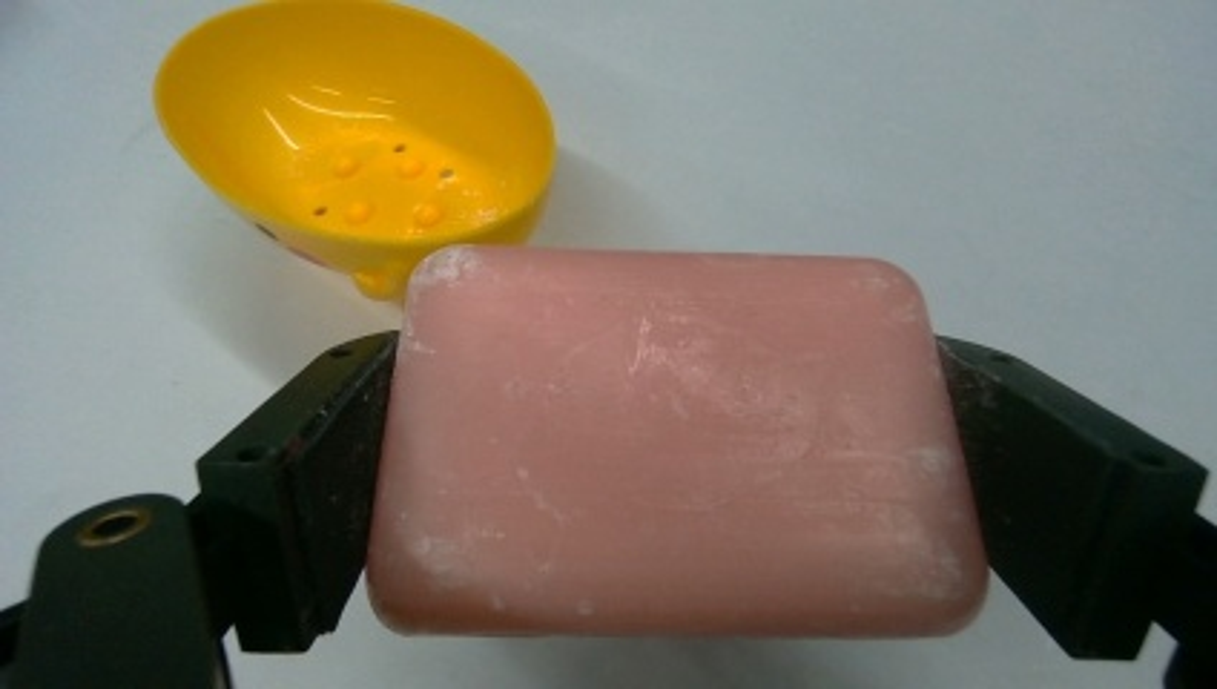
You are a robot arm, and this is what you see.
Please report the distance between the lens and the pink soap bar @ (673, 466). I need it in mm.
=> 76 mm
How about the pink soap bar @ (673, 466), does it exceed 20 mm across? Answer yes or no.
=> yes
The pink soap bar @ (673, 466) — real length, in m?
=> 0.073 m
